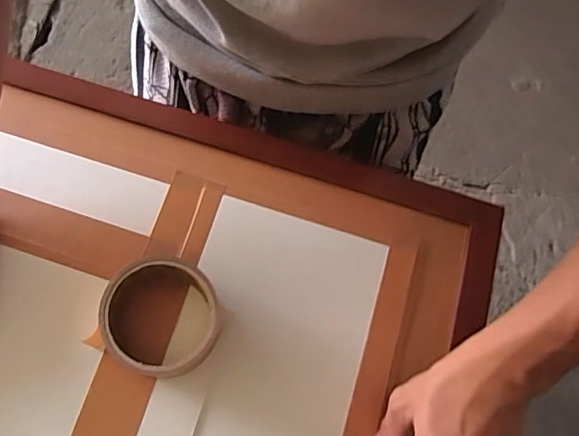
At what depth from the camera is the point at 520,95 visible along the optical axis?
159.9 centimetres

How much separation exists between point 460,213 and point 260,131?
0.20 m

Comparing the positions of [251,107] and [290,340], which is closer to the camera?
[290,340]

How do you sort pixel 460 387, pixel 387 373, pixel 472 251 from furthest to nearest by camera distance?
pixel 472 251 → pixel 387 373 → pixel 460 387

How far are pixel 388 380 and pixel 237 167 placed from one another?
0.752 feet

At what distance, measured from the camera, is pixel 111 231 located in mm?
429

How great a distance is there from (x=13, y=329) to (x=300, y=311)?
0.24 metres

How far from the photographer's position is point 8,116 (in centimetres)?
42.6

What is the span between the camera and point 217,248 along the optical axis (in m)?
0.44

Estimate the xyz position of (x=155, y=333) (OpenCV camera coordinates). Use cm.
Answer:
(-11.2, 9.6, 40.3)

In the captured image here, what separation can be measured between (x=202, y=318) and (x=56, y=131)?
0.22 metres

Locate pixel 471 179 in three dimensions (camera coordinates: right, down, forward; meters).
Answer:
(0.476, -0.100, 1.450)

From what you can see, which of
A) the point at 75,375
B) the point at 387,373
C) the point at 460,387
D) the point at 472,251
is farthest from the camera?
the point at 472,251

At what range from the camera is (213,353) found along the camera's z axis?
0.41 metres

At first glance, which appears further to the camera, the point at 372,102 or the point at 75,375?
the point at 372,102

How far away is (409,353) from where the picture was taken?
1.420ft

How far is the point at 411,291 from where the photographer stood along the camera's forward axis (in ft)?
1.48

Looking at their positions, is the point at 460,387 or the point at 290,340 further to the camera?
the point at 290,340

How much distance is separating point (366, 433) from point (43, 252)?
306 mm

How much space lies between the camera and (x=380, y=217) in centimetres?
47.5

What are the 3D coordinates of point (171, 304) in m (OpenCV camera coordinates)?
(-0.101, 0.073, 0.413)

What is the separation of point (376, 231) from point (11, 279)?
321 mm

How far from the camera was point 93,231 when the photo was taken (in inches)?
16.82
